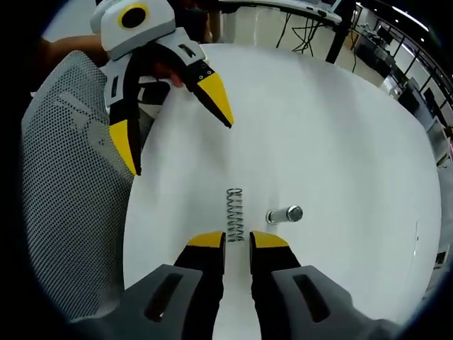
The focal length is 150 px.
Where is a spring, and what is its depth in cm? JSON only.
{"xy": [235, 219], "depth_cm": 14.1}
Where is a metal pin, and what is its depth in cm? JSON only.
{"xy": [291, 214], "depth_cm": 8.7}
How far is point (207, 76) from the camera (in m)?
0.108
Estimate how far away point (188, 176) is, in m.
0.159
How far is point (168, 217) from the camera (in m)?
0.142
